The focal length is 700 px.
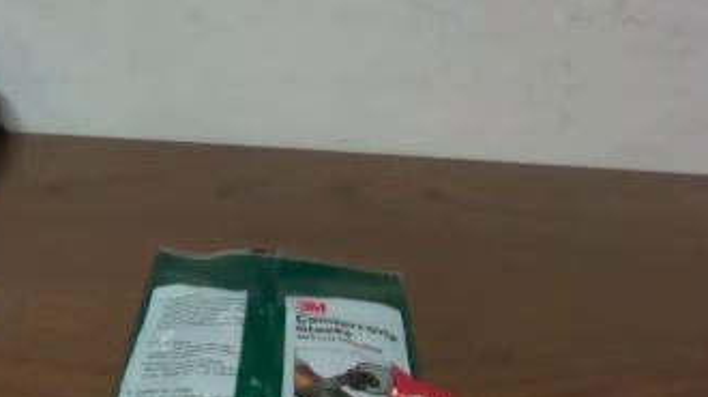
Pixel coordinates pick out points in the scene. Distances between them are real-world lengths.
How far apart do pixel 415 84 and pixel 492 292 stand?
0.710 feet

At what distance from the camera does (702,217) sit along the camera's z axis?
0.619 metres

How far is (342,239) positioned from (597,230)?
8.13 inches

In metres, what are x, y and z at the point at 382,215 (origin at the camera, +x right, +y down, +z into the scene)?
(0.020, 0.014, 0.540)

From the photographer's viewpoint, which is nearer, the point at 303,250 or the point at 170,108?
the point at 303,250

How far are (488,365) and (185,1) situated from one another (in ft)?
1.168

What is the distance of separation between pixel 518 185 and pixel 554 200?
3.3 centimetres

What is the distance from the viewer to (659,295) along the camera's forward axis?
497 mm

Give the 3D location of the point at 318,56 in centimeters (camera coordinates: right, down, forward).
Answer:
(-3.1, -11.5, 58.3)

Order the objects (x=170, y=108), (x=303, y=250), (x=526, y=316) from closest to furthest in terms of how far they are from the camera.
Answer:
(x=526, y=316), (x=303, y=250), (x=170, y=108)

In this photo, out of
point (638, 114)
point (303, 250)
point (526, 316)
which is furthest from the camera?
point (638, 114)

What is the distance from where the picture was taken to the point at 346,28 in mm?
577

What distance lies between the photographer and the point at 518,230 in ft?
1.807

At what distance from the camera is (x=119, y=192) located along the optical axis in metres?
0.510

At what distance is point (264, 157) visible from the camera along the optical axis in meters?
0.601

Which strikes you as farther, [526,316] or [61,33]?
[61,33]

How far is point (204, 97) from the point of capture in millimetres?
585

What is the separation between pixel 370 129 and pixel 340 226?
134 millimetres

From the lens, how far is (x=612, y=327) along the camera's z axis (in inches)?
17.84

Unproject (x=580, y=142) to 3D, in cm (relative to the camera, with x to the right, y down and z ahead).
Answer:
(19.6, -4.8, 66.1)

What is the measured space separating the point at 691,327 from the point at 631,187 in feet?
0.685

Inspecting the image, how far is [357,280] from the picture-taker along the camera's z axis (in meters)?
0.386

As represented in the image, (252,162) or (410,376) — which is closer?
(410,376)
